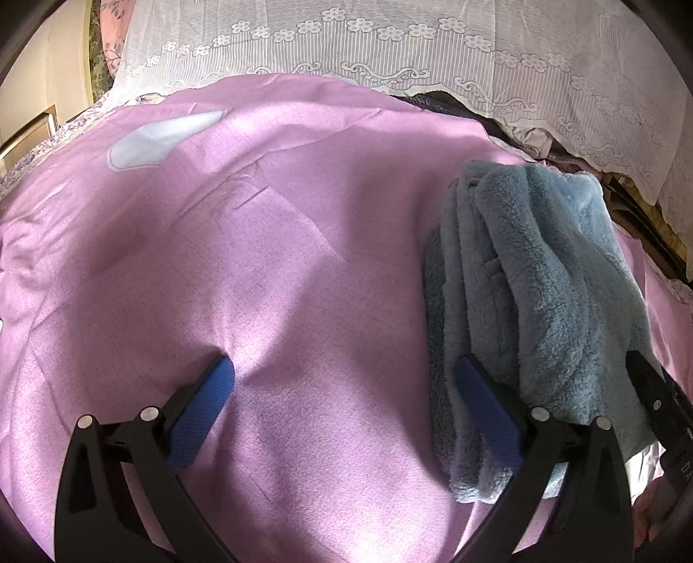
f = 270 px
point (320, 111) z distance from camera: 246 millimeters
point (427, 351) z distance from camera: 122 millimeters
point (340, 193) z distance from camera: 183 millimeters
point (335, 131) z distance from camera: 254 millimeters
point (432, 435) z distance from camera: 100 millimeters
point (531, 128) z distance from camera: 364 millimeters
